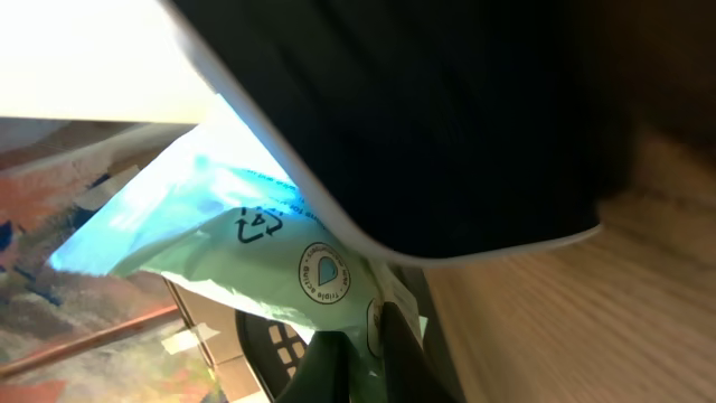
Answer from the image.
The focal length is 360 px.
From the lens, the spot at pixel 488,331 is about 0.248 m away.
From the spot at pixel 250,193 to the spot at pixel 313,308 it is 0.039 m.
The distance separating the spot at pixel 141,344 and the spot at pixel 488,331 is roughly 1.054 m.
